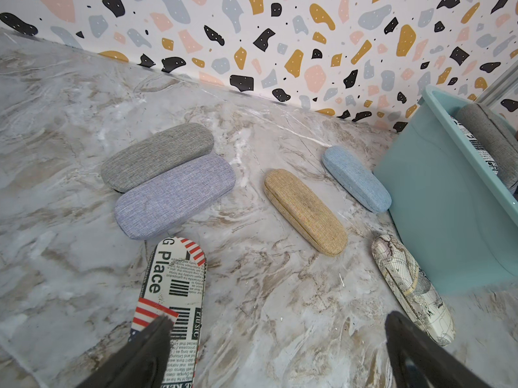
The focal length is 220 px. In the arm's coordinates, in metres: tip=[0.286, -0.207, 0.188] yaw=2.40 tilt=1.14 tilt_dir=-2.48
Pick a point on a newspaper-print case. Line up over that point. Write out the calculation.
Newspaper-print case: at (171, 295)
Where the gripper would land: (219, 355)
Offset right in the picture ≈ -0.058 m
Offset up in the picture ≈ 0.044 m
Picture right, in the arm's axes = (cos(yaw), sin(yaw)) = (cos(2.40), sin(2.40)) = (-0.737, 0.675)
Picture up, in the arm's axes = (-sin(yaw), cos(yaw)) = (-0.675, -0.737)
Move = offset right · picture right + offset up · picture up = -0.058 · (-0.737, 0.675) + 0.044 · (-0.675, -0.737) = (0.013, -0.072) m
Goal = tip + move = (0.286, -0.207) + (0.013, -0.072) = (0.299, -0.279) m
Length of the move = √(0.013² + (-0.072)²) = 0.073 m
Already lined up (within 0.02 m)? 0.073 ≥ 0.02, so no
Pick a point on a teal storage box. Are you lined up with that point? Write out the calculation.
Teal storage box: at (457, 208)
Where the gripper would land: (219, 355)
Offset right in the picture ≈ 0.289 m
Offset up in the picture ≈ 0.161 m
Picture right, in the arm's axes = (cos(yaw), sin(yaw)) = (cos(2.40), sin(2.40)) = (-0.737, 0.675)
Picture up, in the arm's axes = (-sin(yaw), cos(yaw)) = (-0.675, -0.737)
Move = offset right · picture right + offset up · picture up = 0.289 · (-0.737, 0.675) + 0.161 · (-0.675, -0.737) = (-0.322, 0.076) m
Goal = tip + move = (0.286, -0.207) + (-0.322, 0.076) = (-0.036, -0.131) m
Length of the move = √((-0.322)² + 0.076²) = 0.331 m
Lined up (within 0.02 m)? 0.331 ≥ 0.02, so no
